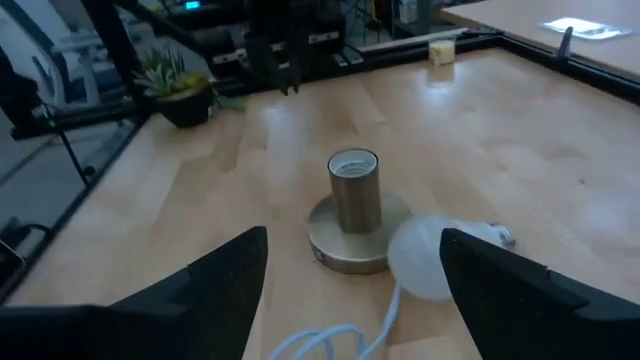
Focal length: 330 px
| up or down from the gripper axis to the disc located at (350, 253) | Down. |
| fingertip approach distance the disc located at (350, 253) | 4.9 inches. |
